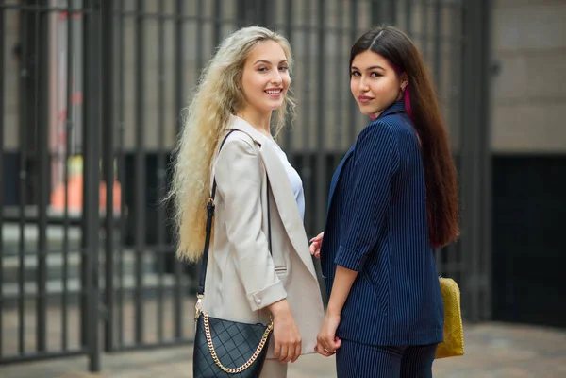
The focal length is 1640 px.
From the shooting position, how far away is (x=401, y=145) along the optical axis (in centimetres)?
482

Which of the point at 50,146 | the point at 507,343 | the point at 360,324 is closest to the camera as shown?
the point at 360,324

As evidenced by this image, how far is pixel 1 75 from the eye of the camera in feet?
34.9

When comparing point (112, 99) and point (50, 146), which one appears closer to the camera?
point (112, 99)

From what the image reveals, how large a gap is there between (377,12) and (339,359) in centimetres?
886

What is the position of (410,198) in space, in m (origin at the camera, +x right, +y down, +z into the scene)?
(0.38, 0.03, 4.92)

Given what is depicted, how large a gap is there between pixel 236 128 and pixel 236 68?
0.23 meters

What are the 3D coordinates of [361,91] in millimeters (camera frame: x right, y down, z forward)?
(244, -302, 5069)

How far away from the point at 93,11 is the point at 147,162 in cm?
768

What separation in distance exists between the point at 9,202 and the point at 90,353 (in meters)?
10.6

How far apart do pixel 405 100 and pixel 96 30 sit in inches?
232

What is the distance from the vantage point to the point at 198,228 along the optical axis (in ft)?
17.8

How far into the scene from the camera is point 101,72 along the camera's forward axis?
11.2 metres

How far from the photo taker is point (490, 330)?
13.7 meters

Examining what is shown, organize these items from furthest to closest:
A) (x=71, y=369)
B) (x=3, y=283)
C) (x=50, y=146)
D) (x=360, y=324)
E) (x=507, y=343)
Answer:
(x=50, y=146)
(x=3, y=283)
(x=507, y=343)
(x=71, y=369)
(x=360, y=324)

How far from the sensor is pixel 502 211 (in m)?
14.3

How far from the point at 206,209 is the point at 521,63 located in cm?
917

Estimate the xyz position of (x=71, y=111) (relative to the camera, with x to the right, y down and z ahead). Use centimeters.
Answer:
(-142, -52, 1102)

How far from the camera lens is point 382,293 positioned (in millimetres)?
4861

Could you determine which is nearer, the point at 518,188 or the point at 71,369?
the point at 71,369

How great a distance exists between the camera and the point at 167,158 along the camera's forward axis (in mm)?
17307

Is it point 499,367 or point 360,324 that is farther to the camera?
point 499,367

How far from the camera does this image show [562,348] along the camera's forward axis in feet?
40.8
